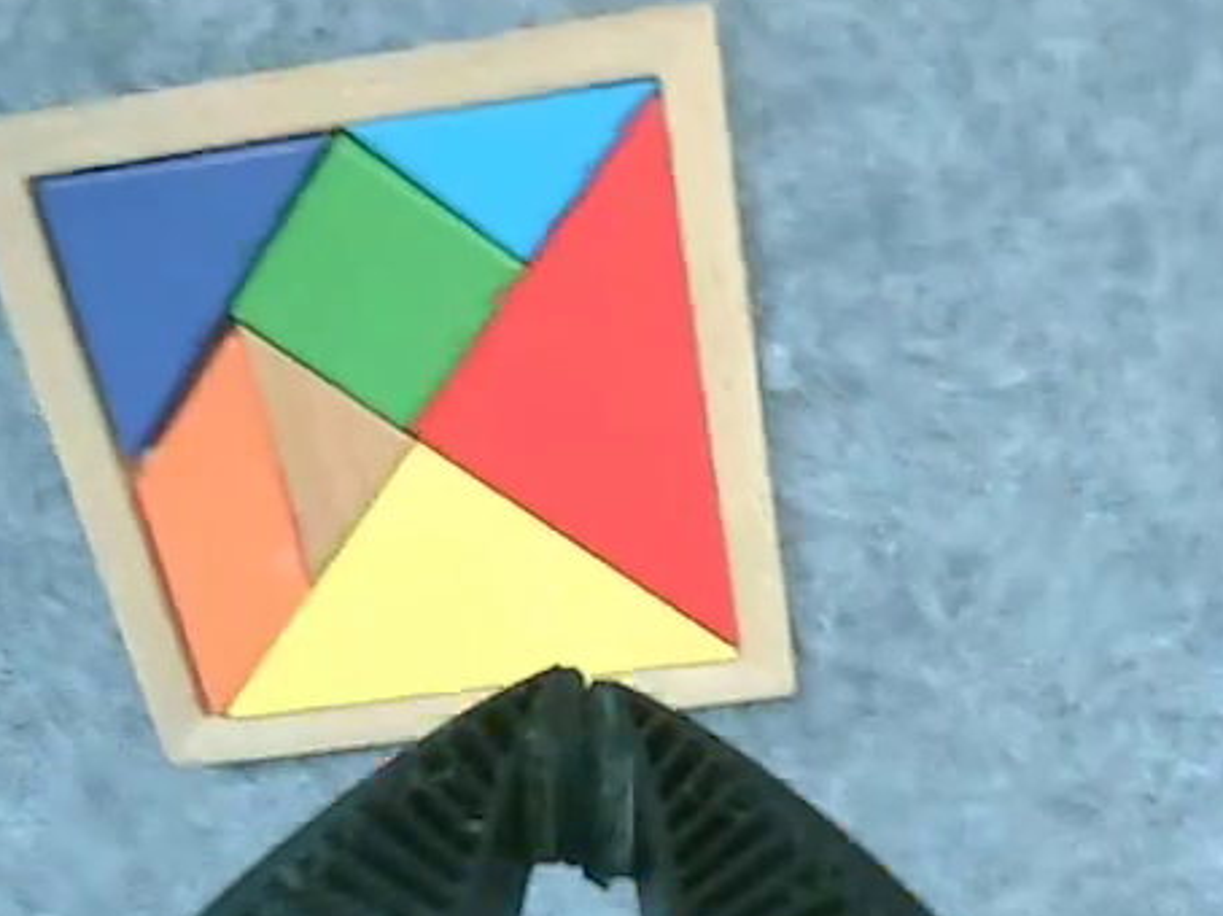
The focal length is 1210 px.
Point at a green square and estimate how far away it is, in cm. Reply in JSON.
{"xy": [378, 278], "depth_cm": 19.3}
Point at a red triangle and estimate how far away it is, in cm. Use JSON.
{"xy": [593, 383], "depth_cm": 19.9}
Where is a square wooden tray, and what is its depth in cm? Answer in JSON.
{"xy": [742, 316], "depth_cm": 19.5}
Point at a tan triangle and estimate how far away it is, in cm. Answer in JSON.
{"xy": [329, 451], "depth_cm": 20.5}
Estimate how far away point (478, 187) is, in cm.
18.8
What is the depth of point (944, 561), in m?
0.217
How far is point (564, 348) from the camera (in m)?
0.197
